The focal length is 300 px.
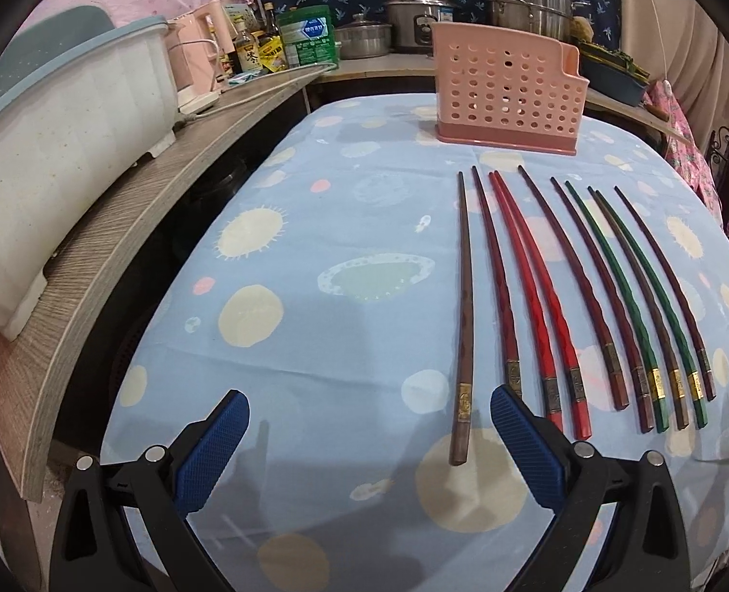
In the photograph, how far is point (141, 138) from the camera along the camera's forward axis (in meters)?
0.231

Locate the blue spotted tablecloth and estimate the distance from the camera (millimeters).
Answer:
(318, 327), 172 millimeters

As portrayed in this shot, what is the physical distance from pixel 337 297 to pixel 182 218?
482 millimetres

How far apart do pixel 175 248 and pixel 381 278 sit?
0.543 meters

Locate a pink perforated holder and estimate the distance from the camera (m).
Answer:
[506, 100], 0.246 m

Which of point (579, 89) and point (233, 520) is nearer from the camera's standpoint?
point (233, 520)

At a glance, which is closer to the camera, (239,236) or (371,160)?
(239,236)

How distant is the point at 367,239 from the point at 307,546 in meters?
0.195

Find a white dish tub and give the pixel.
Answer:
(53, 182)

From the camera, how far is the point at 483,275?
179mm

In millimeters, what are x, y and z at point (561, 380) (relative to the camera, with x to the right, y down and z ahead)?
(105, 45, 129)

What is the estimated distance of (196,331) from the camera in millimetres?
182

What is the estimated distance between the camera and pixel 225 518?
10.6 centimetres

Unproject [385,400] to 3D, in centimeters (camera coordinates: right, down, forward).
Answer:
(1.1, 5.2, 14.1)

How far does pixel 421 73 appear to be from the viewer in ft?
1.630

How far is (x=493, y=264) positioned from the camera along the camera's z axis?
0.599ft

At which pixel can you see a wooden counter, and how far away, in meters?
(126, 240), 0.163 meters

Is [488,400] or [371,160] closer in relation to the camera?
[488,400]

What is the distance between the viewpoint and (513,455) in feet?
0.281

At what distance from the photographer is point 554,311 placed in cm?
15.3

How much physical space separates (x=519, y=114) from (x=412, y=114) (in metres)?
0.170
